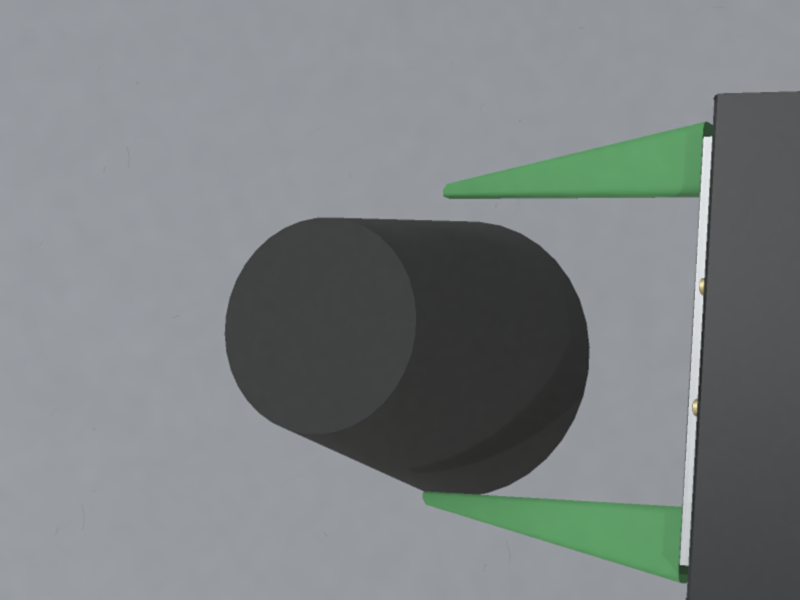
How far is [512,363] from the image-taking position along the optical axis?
68.6cm

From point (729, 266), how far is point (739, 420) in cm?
4.3

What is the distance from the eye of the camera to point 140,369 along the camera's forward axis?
193.9 centimetres

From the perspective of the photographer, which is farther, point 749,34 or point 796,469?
point 749,34

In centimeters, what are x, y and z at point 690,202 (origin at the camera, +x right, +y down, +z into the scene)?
(26.2, -8.8, 207.9)

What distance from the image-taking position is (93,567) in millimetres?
1848

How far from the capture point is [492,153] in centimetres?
208.3

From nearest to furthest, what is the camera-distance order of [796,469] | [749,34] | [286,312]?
[796,469] → [286,312] → [749,34]

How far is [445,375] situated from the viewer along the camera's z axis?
660mm

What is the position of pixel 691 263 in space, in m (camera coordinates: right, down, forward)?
(0.259, -0.032, 2.047)

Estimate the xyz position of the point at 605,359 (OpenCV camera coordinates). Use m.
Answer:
(0.177, 0.051, 1.990)

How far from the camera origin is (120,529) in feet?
6.122

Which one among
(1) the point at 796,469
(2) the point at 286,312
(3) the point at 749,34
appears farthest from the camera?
(3) the point at 749,34

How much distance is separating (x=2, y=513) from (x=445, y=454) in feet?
4.020

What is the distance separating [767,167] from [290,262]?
13.9 centimetres

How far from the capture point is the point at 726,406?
63.4 centimetres

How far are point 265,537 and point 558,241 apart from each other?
1.275ft

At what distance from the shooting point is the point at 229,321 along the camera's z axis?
2.205 ft

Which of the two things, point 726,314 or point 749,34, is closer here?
point 726,314

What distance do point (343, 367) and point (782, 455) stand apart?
12.5cm

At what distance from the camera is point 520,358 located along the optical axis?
0.689m

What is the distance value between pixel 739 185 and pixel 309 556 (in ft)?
4.152
